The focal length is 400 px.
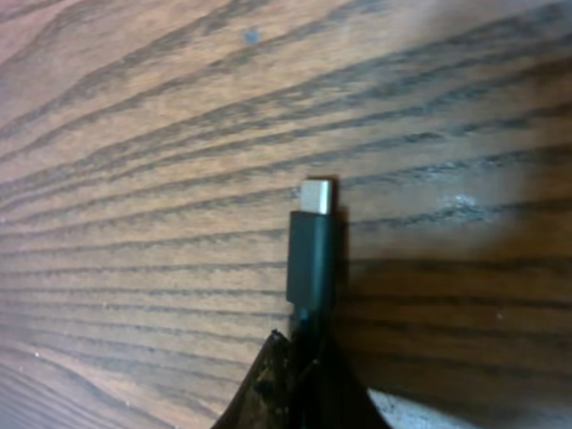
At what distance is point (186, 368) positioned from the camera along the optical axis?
0.426 feet

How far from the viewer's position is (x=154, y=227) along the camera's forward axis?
0.123 m

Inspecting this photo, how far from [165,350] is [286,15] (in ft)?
0.348

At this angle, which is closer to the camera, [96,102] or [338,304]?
[338,304]

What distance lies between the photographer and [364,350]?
94 millimetres

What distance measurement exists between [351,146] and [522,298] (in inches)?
1.77

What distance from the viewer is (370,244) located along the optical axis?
0.288 feet

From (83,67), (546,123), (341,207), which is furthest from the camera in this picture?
(83,67)

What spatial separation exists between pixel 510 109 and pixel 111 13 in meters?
0.105

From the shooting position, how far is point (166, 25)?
0.103 m

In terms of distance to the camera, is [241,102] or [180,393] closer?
[241,102]

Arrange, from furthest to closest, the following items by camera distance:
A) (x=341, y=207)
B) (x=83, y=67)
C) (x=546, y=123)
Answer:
(x=83, y=67) > (x=341, y=207) > (x=546, y=123)

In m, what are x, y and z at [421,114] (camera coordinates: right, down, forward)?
(0.026, -0.019, 0.076)

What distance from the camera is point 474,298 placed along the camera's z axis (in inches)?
3.09

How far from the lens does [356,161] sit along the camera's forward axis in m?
0.085

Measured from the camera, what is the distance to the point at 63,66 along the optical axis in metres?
0.127

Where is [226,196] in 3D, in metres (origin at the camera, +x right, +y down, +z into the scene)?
(-0.015, -0.005, 0.106)

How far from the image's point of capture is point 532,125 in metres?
0.067

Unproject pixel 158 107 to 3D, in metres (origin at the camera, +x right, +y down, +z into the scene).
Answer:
(-0.034, -0.029, 0.111)

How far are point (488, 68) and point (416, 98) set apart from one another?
1.4 centimetres

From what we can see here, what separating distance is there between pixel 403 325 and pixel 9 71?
5.97 inches

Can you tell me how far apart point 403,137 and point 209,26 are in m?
0.054
